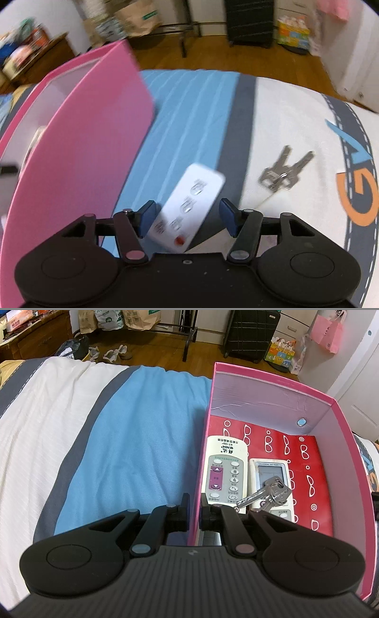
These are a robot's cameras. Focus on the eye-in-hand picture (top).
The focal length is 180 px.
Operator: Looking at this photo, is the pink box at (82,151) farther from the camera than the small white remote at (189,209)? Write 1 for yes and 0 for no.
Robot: 0
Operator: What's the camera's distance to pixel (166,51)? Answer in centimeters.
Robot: 115.4 centimeters.
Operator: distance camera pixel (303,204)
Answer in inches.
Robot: 5.5 inches.
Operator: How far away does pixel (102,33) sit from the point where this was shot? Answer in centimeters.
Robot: 101.7 centimeters.
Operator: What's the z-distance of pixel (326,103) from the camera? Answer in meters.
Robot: 0.200 meters.
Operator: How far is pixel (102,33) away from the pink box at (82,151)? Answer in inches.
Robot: 59.8 inches.
